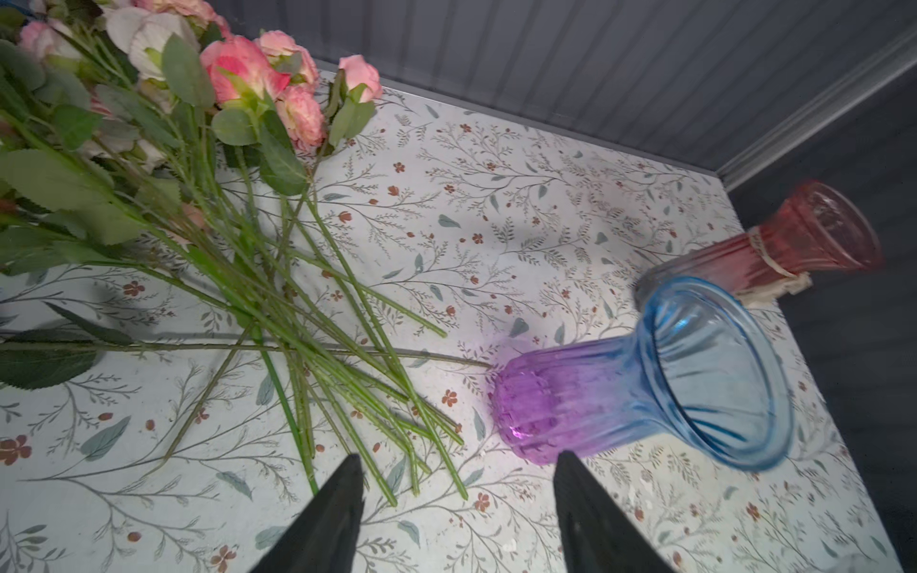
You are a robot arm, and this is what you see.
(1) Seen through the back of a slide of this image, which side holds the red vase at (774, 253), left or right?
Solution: left
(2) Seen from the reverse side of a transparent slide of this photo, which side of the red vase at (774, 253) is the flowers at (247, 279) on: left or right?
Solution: right
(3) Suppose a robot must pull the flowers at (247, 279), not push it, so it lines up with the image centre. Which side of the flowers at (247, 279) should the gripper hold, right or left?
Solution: right
